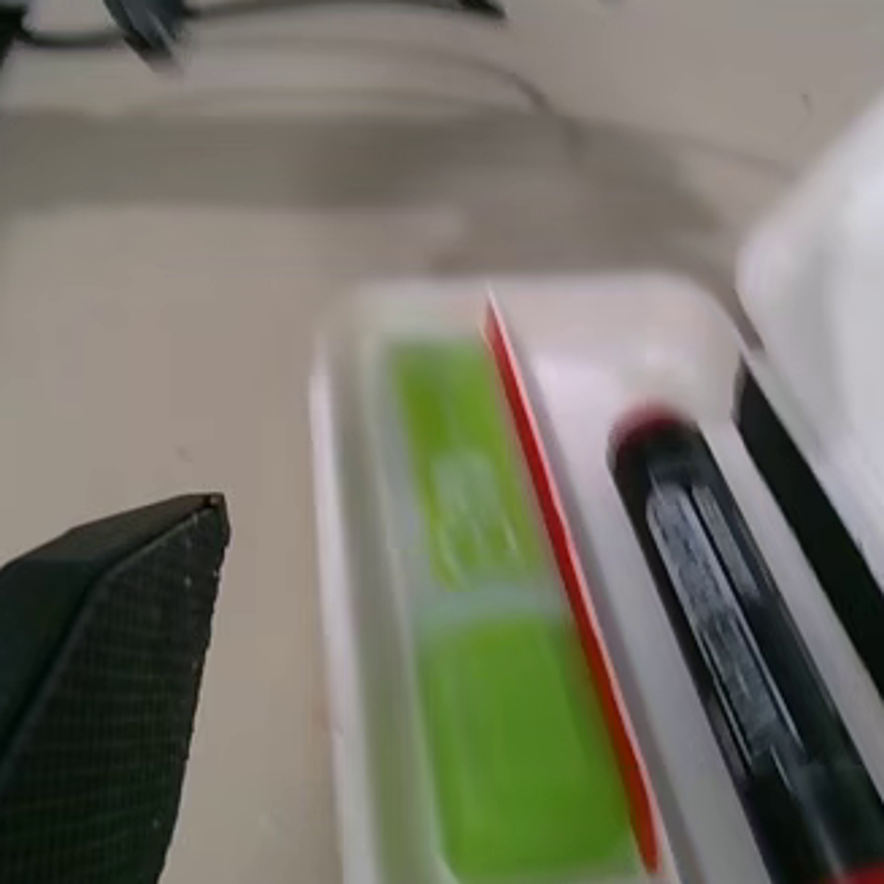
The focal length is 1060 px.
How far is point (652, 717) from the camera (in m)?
0.177
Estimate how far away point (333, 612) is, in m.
0.191
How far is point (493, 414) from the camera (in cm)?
20.8
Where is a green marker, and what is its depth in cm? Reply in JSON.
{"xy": [525, 774], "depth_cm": 15.3}
